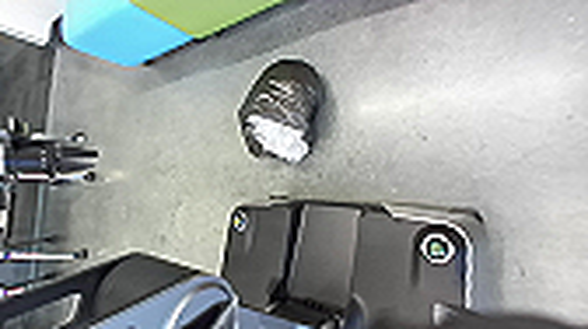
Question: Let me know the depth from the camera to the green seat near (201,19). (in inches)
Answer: 50.7 in or so.

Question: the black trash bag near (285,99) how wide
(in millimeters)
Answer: Somewhere near 223 mm.

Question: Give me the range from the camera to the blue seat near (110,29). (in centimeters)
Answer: Somewhere near 136.4 cm.

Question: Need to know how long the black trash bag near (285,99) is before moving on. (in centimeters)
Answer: Roughly 34.1 cm.

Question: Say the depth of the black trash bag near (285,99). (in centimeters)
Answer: 99.3 cm.

